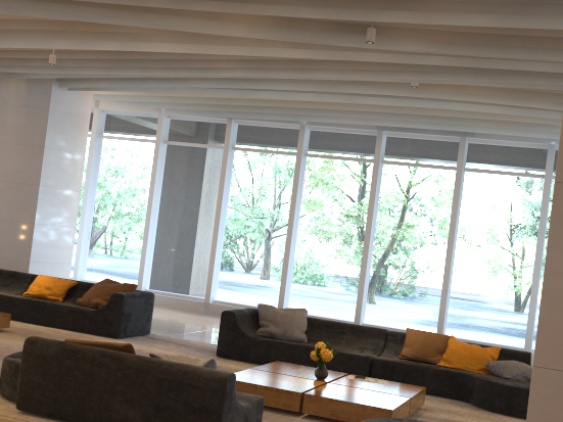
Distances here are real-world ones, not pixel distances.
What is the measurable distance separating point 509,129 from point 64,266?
768 centimetres

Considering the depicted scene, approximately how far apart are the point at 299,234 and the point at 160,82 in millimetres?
4038

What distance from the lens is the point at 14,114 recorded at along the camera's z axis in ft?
48.5

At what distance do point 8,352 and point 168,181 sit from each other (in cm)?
771

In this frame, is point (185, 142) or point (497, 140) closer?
point (497, 140)

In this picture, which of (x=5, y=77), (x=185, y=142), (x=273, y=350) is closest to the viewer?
(x=273, y=350)

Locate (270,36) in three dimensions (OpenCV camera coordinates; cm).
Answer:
(-11, -175, 907)

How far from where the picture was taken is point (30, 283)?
12.6 meters

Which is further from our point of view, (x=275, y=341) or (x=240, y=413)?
(x=275, y=341)

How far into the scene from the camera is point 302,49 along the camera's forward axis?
9.84m

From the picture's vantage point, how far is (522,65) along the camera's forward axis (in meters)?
9.12

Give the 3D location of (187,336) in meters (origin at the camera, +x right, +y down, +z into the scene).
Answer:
(-1.31, 1.75, 12.58)

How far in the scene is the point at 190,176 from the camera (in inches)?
654

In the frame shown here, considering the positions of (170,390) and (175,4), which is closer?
(170,390)

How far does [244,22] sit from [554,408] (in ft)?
21.2

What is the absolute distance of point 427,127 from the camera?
47.0 ft

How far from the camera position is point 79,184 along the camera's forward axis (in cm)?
1563

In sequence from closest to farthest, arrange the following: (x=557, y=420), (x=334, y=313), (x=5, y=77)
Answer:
1. (x=557, y=420)
2. (x=5, y=77)
3. (x=334, y=313)

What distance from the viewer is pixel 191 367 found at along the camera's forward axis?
6316 millimetres

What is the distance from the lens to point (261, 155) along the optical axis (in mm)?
16169

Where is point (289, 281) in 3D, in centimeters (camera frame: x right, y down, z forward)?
(14, 123, 1581)

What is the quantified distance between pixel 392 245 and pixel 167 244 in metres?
4.21

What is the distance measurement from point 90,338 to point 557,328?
8734 mm
